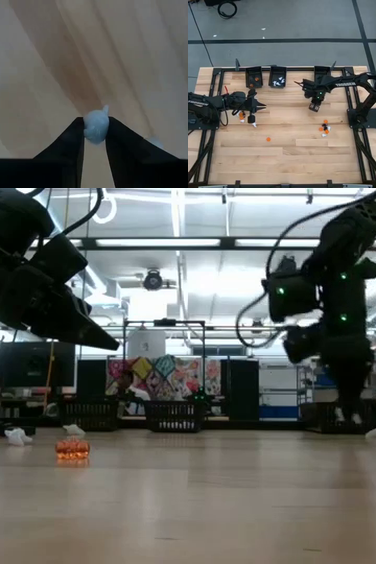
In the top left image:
Q1. Would a ruler show the tiny white decoration at x=96, y=125 as wider than 1.1 in? True or false?
A1. False

